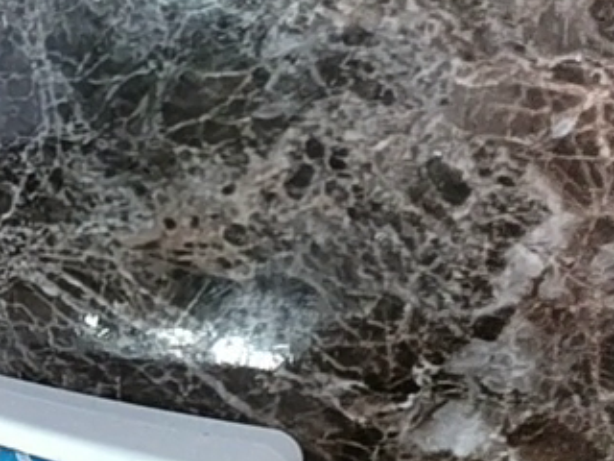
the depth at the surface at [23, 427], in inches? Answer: The camera is 4.1 in from the surface at [23, 427].
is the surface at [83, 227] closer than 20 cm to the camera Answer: yep
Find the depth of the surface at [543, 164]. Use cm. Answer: That's 9.1 cm.
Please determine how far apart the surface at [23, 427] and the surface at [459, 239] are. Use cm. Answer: About 7.9 cm.
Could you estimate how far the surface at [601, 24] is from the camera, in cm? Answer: 8.4 cm, roughly.
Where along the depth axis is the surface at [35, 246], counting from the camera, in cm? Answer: About 11.9 cm from the camera.
